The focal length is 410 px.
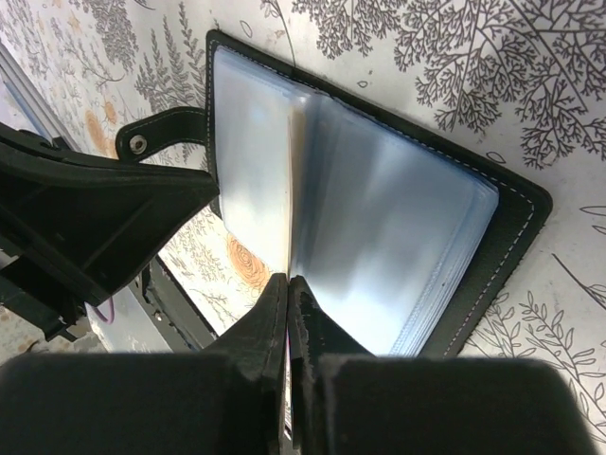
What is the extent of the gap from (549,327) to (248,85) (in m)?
0.140

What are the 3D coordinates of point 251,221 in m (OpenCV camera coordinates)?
(-0.026, -0.003, 0.208)

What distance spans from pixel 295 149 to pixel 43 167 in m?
0.104

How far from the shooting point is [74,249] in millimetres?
183

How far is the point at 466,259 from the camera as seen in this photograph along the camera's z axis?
129 mm

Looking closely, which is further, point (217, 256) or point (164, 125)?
point (217, 256)

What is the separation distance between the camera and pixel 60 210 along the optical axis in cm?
17.4

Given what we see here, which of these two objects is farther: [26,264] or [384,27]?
[26,264]

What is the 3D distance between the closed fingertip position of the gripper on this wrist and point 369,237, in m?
0.035

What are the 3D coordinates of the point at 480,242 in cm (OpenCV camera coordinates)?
(5.4, 0.4, 12.6)

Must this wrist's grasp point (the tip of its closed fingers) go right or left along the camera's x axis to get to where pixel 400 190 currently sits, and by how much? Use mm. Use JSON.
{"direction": "right", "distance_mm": 37}

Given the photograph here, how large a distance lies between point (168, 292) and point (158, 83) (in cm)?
20.5

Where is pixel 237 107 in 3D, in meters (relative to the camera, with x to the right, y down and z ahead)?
(-0.029, -0.053, 0.181)

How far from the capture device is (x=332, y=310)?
18.9cm

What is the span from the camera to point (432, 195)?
0.129 meters

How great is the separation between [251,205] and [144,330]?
37.5 centimetres

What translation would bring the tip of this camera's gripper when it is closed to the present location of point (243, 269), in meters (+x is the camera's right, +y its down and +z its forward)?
(-0.032, 0.006, 0.106)

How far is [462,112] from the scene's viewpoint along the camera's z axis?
0.394ft

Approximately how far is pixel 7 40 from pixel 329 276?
1.686ft

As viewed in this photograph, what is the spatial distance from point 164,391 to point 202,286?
295 mm

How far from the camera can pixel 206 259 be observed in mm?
289

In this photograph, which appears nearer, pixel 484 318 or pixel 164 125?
pixel 484 318

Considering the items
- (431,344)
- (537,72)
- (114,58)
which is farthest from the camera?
(114,58)

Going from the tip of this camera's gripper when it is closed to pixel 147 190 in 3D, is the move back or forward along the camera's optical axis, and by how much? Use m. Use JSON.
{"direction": "forward", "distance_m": 0.047}

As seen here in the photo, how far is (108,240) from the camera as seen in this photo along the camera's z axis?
0.638 ft

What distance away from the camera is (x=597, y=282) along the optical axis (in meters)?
0.112

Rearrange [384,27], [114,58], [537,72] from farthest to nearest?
[114,58]
[384,27]
[537,72]
